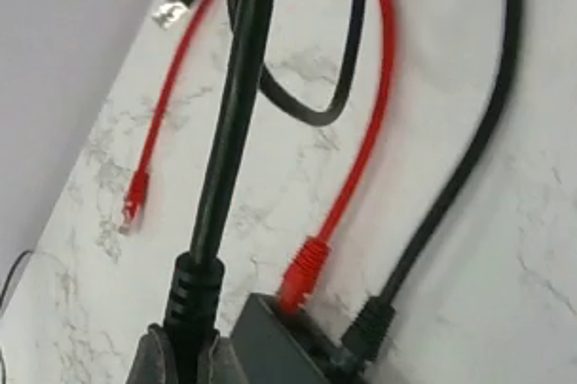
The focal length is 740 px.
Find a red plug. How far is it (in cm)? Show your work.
Position in the image: (304, 272)
Endpoints: (285, 310), (320, 240)
Size in the image = sqrt((320 - 285)^2 + (310 - 240)^2) = 78 px
Physical size ≈ 3.4 cm
Depth = focal length * physical size / size in the image = 740 * 3.4 / 78 = 32.3 cm
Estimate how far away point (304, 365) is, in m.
0.287
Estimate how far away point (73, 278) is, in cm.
57.9
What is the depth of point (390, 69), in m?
0.303
